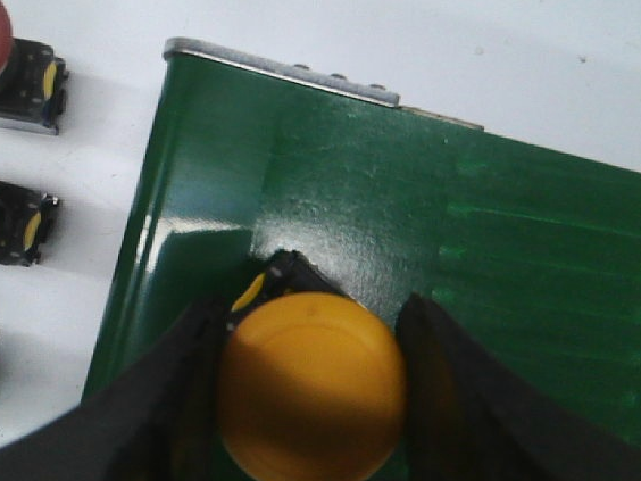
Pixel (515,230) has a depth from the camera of 196 mm.
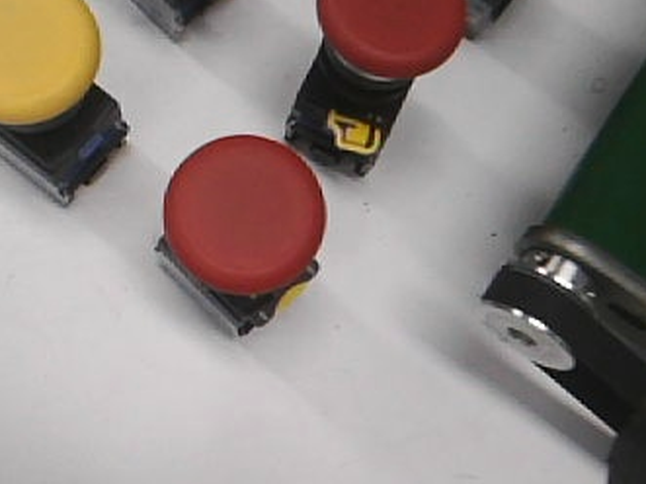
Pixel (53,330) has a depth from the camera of 282 mm.
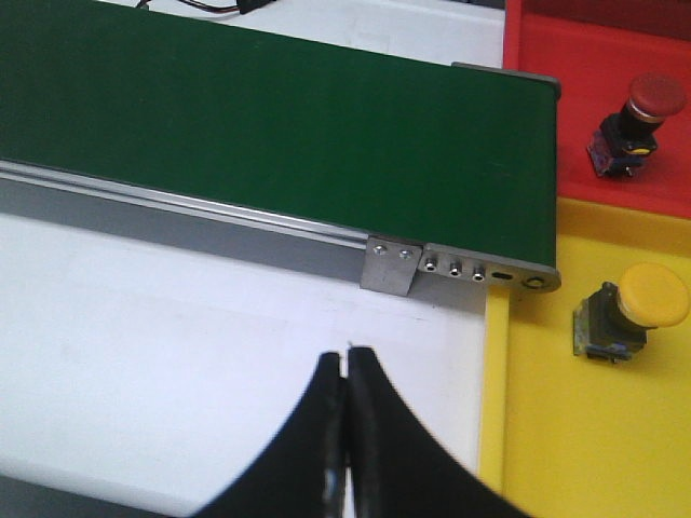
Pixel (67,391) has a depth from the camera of 329 mm.
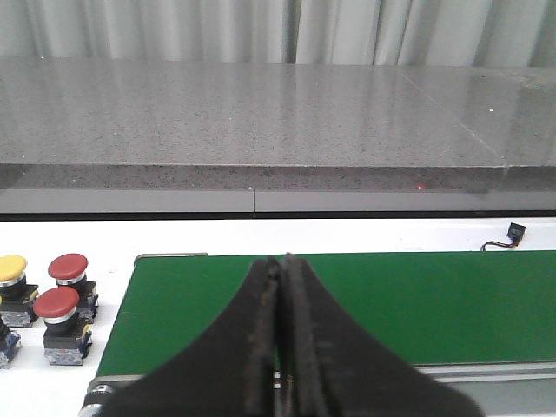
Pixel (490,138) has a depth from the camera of 729 mm.
